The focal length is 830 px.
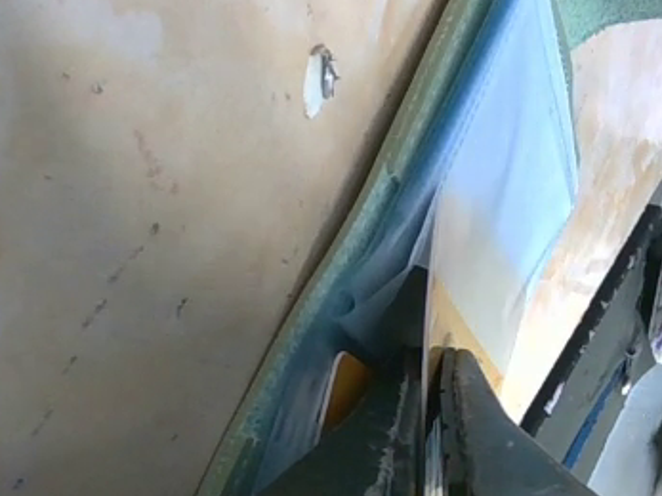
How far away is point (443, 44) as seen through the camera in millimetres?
131

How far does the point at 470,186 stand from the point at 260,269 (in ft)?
0.176

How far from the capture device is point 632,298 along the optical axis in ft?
1.267

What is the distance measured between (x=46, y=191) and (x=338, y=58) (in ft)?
0.158

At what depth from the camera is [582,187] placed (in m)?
0.252

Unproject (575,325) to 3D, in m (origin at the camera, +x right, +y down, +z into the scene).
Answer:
(0.092, 0.029, 0.302)

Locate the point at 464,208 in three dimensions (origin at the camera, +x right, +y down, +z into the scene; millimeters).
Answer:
(25, -7, 152)

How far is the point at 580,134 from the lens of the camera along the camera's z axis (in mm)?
231

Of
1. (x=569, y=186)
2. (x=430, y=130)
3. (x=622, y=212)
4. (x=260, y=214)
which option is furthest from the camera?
(x=622, y=212)

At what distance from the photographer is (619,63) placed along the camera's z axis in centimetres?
24.5

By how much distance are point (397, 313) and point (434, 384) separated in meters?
0.014

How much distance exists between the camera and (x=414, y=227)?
135mm

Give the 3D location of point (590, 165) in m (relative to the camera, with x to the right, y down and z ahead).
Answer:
(0.082, -0.026, 0.251)

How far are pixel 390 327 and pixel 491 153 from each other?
0.042 meters

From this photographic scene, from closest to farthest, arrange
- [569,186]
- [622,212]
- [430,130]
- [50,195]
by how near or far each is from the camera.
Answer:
[50,195] < [430,130] < [569,186] < [622,212]

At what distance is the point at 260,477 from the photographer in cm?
12.1

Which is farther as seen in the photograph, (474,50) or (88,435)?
(474,50)

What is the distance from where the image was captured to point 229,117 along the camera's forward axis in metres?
0.098

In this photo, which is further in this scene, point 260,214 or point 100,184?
point 260,214

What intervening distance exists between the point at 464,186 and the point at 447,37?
0.029 meters

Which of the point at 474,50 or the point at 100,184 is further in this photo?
the point at 474,50

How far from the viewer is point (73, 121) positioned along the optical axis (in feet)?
0.262
